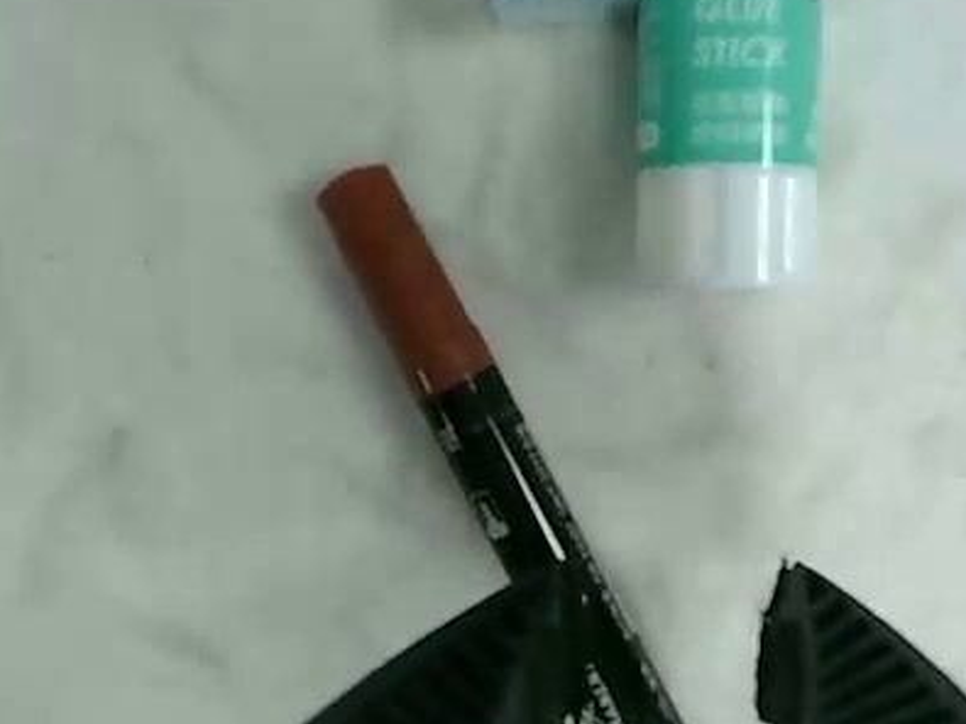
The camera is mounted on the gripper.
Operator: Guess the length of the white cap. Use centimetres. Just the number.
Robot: 1.9
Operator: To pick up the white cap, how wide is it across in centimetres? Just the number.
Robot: 1.3
